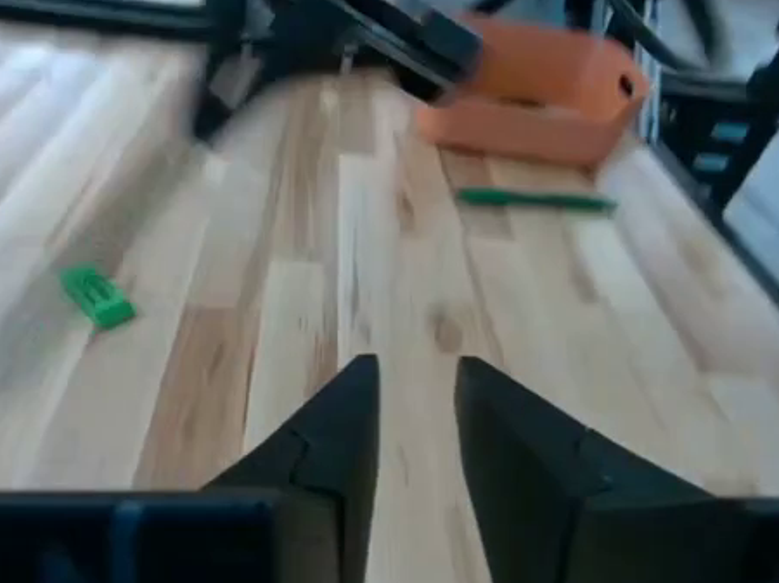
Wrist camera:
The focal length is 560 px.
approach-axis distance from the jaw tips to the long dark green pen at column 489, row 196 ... 34.4 centimeters
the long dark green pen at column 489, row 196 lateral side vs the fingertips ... right
